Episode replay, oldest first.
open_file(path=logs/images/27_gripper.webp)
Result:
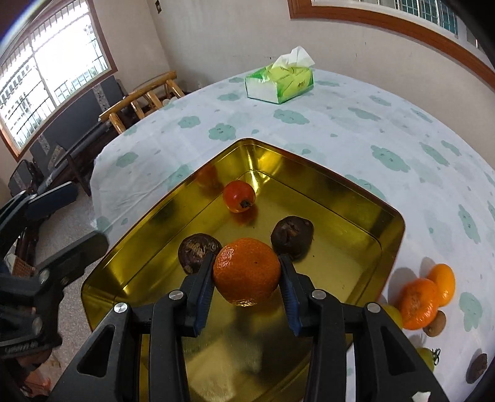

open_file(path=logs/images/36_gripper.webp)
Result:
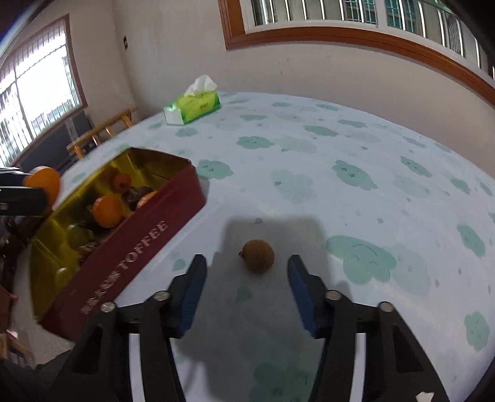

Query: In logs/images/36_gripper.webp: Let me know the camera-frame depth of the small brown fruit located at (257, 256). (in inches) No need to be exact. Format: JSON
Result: {"result_in": 5}
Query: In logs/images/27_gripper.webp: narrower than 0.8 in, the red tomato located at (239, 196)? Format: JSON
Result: {"result": false}
